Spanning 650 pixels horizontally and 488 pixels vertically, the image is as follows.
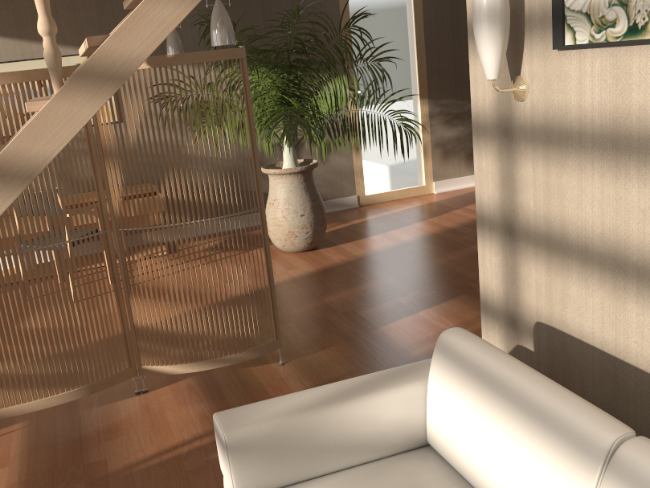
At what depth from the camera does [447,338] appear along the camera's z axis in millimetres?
2113

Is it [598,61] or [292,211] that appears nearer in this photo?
[598,61]

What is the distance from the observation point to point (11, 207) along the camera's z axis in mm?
3108

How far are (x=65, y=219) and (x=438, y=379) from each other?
1.97 metres

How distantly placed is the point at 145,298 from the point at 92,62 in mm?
1626

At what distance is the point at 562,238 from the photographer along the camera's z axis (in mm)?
2200

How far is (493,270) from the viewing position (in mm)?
2604

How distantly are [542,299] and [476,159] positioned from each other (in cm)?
56

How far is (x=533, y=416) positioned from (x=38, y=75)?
8.17ft

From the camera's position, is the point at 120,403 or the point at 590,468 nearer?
the point at 590,468

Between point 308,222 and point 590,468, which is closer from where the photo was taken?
point 590,468

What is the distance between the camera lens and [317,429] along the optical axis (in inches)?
81.0

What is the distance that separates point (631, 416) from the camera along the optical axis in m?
2.06

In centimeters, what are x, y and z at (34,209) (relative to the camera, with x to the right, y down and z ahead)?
(-130, -15, 315)

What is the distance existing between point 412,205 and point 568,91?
17.1 feet

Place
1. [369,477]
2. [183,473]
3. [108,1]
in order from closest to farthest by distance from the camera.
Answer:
1. [369,477]
2. [183,473]
3. [108,1]

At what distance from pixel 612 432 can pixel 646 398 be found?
0.54 metres

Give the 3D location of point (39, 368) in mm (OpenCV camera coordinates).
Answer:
(-1336, 584, 3289)

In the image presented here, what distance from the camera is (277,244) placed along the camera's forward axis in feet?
19.4

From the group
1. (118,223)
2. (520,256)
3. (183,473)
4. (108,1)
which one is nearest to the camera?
(520,256)

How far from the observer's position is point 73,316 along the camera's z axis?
3330 mm

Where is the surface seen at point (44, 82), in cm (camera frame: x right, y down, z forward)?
(-124, -71, 310)

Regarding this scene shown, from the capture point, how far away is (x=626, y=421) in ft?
6.83
